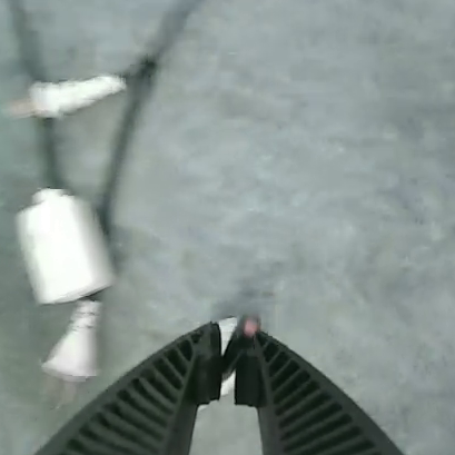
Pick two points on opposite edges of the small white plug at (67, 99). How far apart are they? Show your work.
True size ≈ 1.6 cm
Edges: (65, 81), (69, 112)
Size in the image = √((69 − 65)² + (112 − 81)²) = 31 px
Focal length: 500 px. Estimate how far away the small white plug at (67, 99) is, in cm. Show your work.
Distance from the camera = focal length × true size ÷ size in the image = 500 × 1.6 ÷ 31 = 25.8 cm
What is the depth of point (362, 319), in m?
0.257
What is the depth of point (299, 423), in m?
0.097
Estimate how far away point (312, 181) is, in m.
0.255
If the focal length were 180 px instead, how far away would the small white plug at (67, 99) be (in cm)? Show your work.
Distance from the camera = focal length × true size ÷ size in the image = 180 × 1.6 ÷ 31 = 9.3 cm
